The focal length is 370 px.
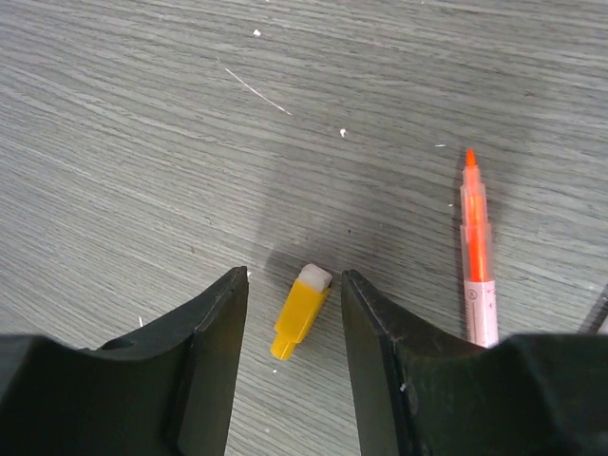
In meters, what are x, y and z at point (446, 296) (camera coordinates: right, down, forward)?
(0.055, 0.024, 0.140)

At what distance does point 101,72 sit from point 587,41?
201mm

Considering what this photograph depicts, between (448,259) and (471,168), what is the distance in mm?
34

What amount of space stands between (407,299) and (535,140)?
0.071 meters

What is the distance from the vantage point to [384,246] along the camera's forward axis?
145 millimetres

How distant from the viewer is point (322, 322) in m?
0.157

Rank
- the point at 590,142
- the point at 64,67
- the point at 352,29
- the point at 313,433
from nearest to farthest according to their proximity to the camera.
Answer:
the point at 590,142
the point at 352,29
the point at 313,433
the point at 64,67

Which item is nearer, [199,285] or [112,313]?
[199,285]

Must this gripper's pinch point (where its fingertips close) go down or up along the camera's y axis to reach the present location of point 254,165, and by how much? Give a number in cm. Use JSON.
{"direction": "up", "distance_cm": 4.6}

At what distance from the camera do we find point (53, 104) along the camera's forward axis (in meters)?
0.195

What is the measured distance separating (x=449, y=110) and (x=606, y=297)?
82 millimetres

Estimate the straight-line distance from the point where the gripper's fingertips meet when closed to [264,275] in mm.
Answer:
20

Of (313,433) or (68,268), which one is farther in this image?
(68,268)

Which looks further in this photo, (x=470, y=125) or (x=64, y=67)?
(x=64, y=67)

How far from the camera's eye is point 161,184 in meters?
0.177

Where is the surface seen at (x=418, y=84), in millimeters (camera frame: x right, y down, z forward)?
(44, -54, 135)

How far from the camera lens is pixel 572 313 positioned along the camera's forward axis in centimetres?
12.6

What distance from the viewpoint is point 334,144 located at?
0.148 meters

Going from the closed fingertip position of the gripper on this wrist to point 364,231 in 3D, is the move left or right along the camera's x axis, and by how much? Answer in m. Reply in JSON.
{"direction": "right", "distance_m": 0.028}

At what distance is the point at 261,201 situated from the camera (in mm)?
161

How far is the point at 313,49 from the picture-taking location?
146 millimetres

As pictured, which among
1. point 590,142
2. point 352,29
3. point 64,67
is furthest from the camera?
point 64,67

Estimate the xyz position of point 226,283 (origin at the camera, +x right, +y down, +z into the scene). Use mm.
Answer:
(-24, 17, 124)

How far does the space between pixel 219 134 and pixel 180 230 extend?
0.049 metres

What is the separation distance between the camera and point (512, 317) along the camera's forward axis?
0.133m

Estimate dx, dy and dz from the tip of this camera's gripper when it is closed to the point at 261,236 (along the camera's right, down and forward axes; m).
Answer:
(-0.014, -0.016, 0.013)

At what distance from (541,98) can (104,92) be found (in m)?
0.189
